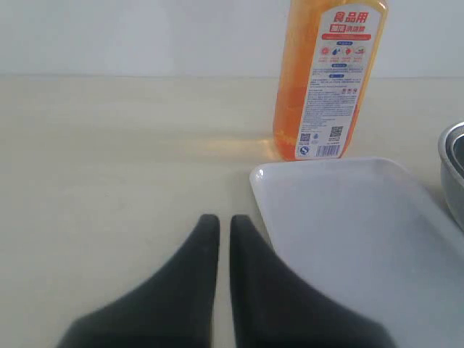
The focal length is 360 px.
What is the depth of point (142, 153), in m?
0.455
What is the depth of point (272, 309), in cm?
6.2
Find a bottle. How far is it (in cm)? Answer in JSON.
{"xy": [332, 39], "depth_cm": 33.3}
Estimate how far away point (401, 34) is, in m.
0.659
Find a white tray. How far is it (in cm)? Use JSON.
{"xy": [353, 224], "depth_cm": 36.9}
